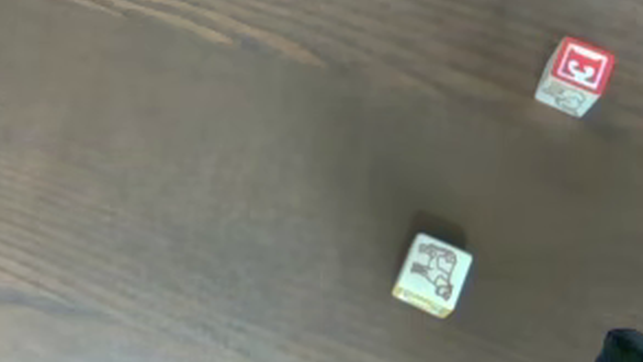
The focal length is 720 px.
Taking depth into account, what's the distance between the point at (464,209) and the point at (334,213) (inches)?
2.9in

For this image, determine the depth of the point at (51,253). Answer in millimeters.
400mm

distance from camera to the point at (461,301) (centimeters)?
40.1cm

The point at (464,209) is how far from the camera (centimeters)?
41.7cm

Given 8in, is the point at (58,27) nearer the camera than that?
nope

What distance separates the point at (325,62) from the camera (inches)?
17.5in

